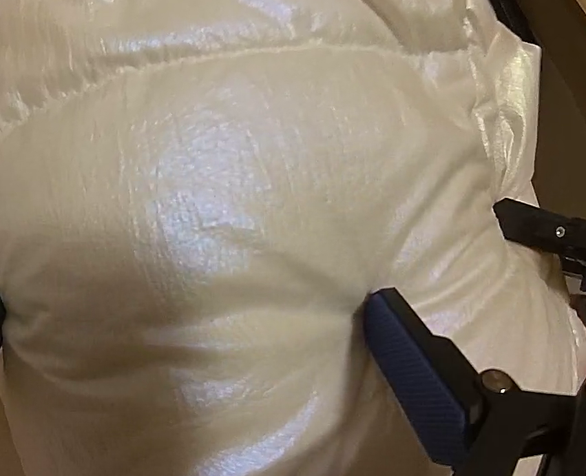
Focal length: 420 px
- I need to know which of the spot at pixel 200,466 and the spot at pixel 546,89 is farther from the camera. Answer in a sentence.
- The spot at pixel 546,89, it's more distant.
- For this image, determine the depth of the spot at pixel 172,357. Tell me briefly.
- 0.086 m, roughly.
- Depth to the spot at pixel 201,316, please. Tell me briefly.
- 0.086 m or so.
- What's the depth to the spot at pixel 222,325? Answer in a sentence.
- It's 0.089 m away.
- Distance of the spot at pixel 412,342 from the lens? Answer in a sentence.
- I'd say 0.094 m.
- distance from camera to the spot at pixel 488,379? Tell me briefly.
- About 0.079 m.
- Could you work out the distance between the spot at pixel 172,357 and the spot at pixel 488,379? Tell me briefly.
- Close to 0.067 m.
